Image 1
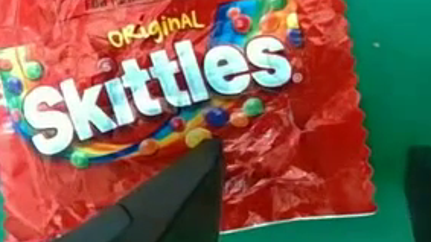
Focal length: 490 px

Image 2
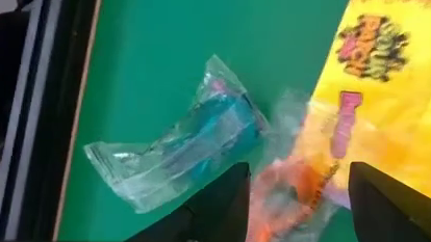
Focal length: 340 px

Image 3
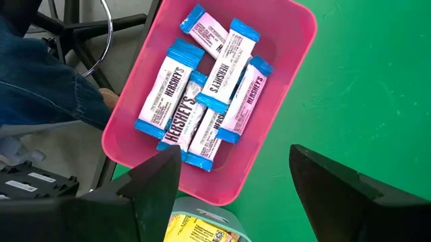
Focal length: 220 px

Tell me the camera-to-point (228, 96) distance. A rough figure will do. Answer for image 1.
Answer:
103 millimetres
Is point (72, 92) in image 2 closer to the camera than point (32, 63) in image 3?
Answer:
yep
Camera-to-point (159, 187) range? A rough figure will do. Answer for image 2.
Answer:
146 millimetres
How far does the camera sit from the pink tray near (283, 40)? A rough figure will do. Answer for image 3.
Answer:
227 millimetres
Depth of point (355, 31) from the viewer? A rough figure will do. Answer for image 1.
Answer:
105 millimetres
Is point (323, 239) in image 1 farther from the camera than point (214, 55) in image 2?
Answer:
nope
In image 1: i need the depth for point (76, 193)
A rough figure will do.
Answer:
113 millimetres
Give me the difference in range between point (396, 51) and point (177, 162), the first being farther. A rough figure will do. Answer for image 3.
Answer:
154 millimetres
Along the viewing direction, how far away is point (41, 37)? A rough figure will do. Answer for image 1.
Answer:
109 millimetres
